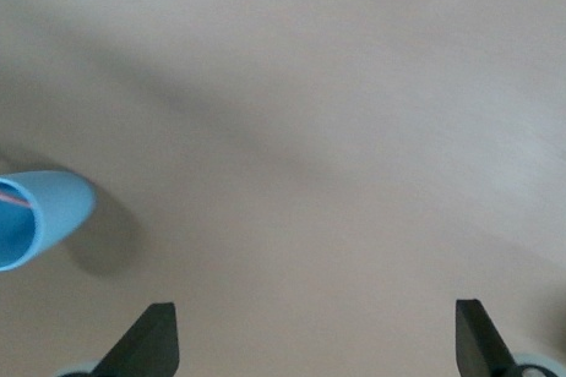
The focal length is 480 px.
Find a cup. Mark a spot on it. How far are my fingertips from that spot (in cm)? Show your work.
Where the fingertips would meet: at (318, 307), depth ≈ 16.4 cm
Cup: at (22, 220), depth ≈ 44.3 cm
Ahead = object depth − fingertip depth = 44.3 − 16.4 = 27.9 cm
Right of the fingertips ≈ -29.8 cm
Down from the fingertips ≈ 2.1 cm
Distance = √(ahead² + right² + down²) = √(27.9² + (-29.8)² + 2.1²) = 40.9 cm
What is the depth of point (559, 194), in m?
0.47
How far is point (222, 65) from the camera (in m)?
0.47
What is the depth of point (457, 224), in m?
0.48
